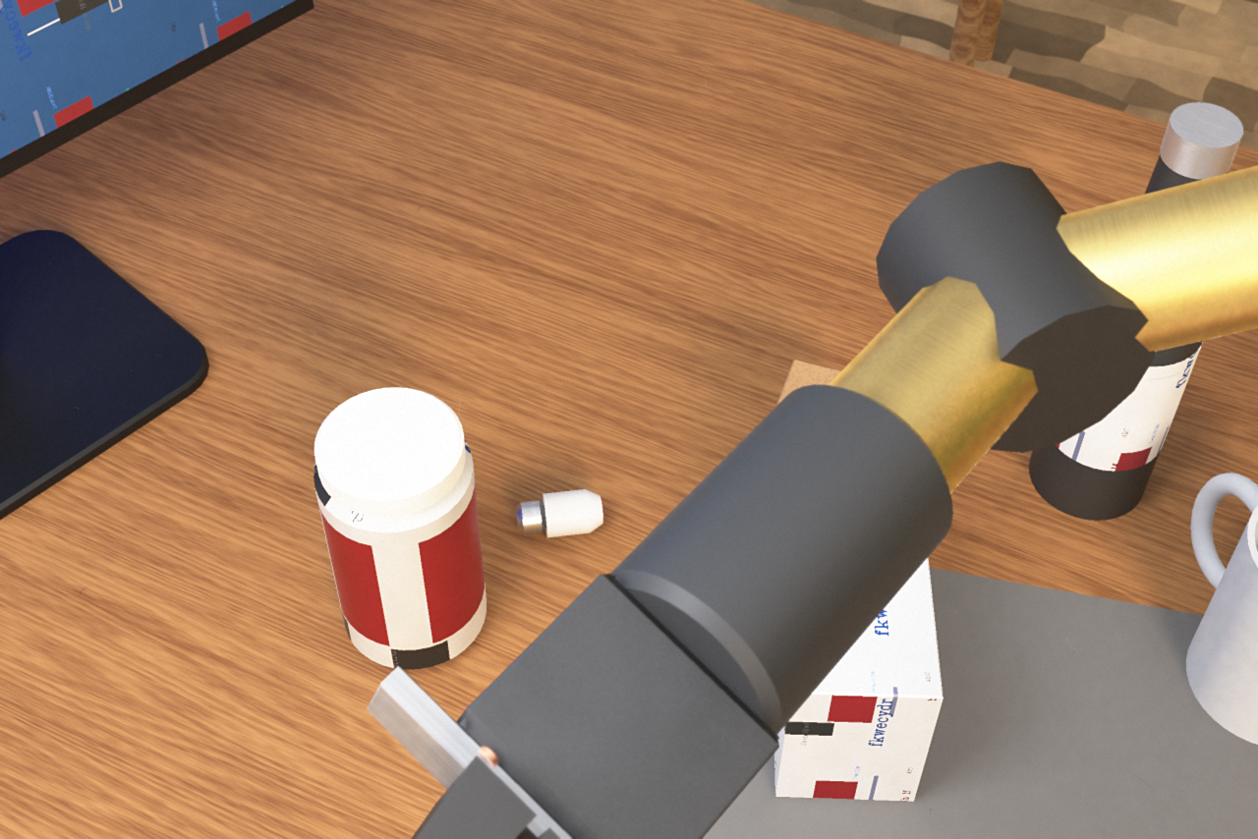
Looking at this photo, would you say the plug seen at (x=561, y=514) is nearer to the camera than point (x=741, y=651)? No.
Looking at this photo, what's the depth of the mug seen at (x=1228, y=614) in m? 0.731 m.
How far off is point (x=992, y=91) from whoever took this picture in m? 1.075 m.
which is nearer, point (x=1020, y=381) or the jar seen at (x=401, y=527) Point (x=1020, y=381).
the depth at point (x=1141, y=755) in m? 0.753 m.
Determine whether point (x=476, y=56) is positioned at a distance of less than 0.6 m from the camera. No.
